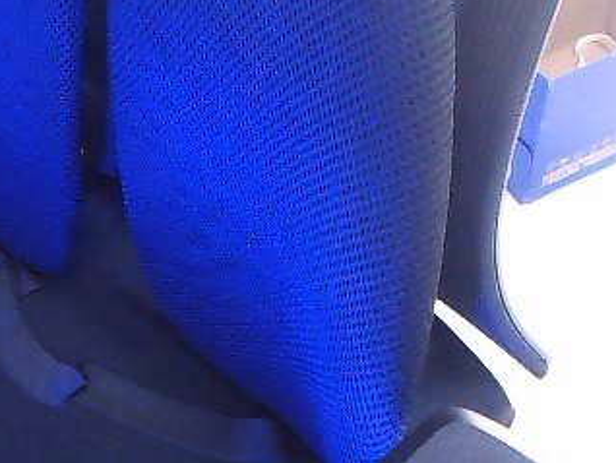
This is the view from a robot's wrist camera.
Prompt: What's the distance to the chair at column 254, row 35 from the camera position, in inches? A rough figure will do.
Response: 12in

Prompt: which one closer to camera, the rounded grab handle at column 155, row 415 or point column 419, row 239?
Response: point column 419, row 239

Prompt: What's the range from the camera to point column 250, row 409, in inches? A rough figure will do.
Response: 20in

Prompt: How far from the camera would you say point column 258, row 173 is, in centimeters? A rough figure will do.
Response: 34cm

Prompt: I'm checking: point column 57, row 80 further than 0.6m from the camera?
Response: nope

